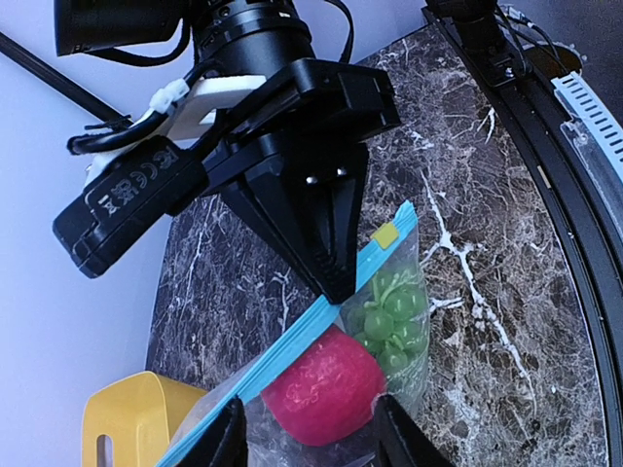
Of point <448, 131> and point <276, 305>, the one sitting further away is point <276, 305>.
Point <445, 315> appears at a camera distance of two hundred ninety-five millimetres.
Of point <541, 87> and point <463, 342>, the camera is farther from point <541, 87>.
